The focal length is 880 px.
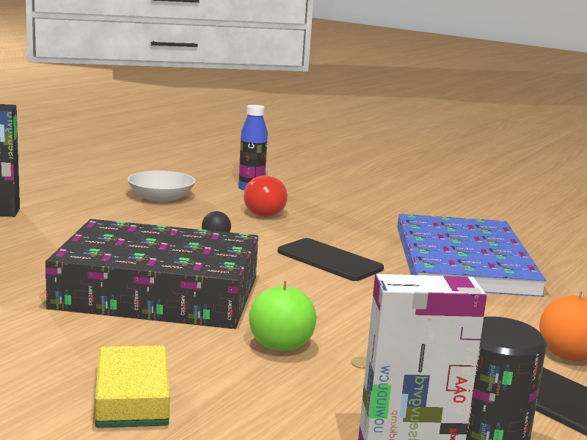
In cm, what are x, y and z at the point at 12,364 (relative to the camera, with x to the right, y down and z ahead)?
(-28.4, 14.6, 88.7)

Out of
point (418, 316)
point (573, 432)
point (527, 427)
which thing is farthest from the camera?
point (573, 432)

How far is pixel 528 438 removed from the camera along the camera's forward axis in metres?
0.784

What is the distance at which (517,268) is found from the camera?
3.878ft

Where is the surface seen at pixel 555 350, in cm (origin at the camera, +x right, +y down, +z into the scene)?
(28.8, 14.3, 96.4)

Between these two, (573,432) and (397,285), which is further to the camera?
(573,432)

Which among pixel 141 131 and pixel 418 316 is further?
pixel 141 131

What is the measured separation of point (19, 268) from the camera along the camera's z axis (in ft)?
3.700

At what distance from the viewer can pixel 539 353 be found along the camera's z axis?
2.467 ft

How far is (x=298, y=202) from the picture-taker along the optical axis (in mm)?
1483

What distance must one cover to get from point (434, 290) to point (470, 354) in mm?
63

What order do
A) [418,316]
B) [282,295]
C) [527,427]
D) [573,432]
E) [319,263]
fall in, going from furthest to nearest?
[319,263], [282,295], [573,432], [527,427], [418,316]

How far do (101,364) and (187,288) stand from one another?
0.177 meters

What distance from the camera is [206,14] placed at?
2.736 m

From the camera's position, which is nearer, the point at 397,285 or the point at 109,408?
the point at 397,285

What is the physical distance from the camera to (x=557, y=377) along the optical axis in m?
0.920

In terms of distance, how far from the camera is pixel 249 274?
107.7cm

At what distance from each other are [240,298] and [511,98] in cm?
182.6

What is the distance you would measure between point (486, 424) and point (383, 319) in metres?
0.163

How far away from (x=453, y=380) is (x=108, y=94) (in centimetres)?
174.7

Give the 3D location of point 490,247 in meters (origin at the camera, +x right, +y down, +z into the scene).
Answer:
(0.282, 0.039, 1.255)

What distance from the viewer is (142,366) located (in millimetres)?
836

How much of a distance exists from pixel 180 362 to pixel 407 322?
31.6 centimetres
